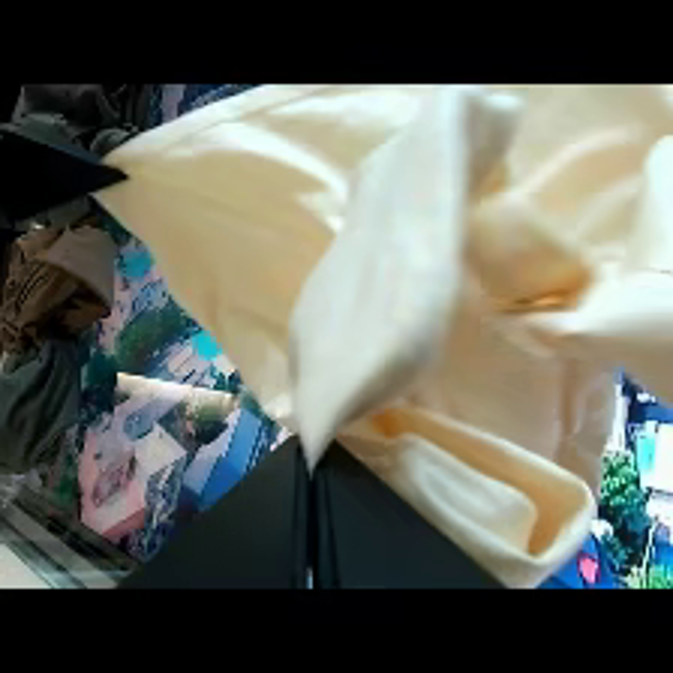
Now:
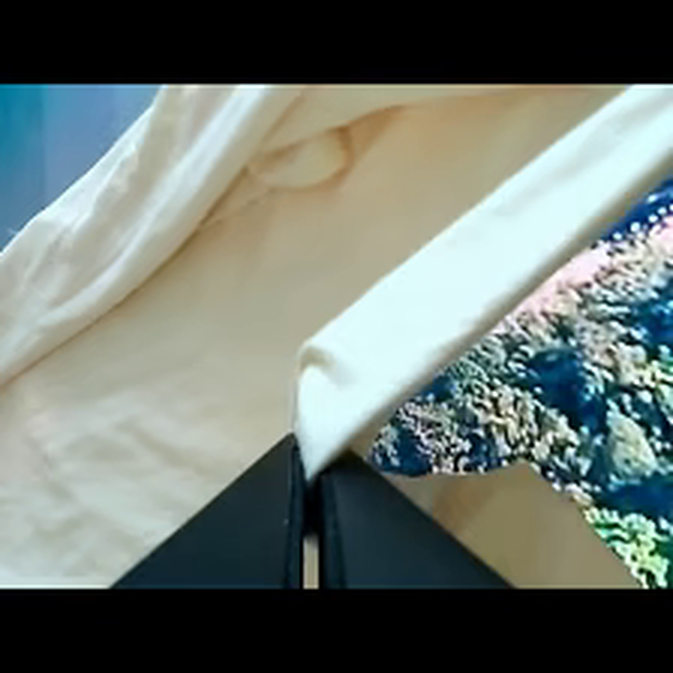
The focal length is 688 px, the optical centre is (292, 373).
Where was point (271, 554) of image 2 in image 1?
on the gripper
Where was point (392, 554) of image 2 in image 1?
on the gripper
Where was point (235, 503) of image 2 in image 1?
on the gripper
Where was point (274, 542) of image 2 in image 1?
on the gripper
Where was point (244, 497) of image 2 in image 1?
on the gripper
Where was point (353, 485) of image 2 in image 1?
on the gripper
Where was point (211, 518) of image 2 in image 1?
on the gripper
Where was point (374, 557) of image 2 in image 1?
on the gripper
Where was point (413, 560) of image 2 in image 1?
on the gripper
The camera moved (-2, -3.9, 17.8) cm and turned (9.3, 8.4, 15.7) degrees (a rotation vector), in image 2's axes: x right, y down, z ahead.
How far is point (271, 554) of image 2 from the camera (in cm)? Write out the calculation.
Match in image 1: it moves with the camera, so can't triangulate
Depth by eye ≈ 10.7 cm
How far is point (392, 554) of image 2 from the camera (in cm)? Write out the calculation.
Match in image 1: it moves with the camera, so can't triangulate
Depth by eye ≈ 10.6 cm
